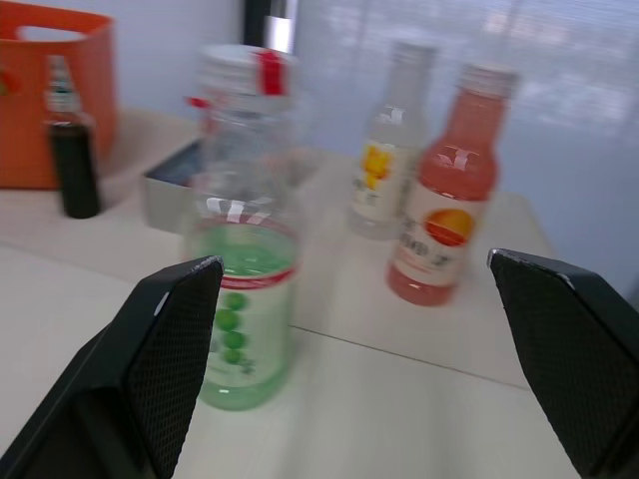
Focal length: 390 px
Q: If you read the image row by row starting at the top edge, which of the bottle at (x=455, y=182) or the white cap at (x=489, y=80) comes up first?
A: the white cap
Q: Which of the image's two halves, right or left, should you print if you want the bottle at (x=455, y=182) in the print?
A: right
Q: Which is less likely to get stuck when fed through a small hole, the bottle at (x=455, y=182) or the white cap at (x=489, y=80)?
A: the white cap
Q: Would the gripper need to open less wide for the bottle at (x=455, y=182) than for the white cap at (x=489, y=80)?
A: no
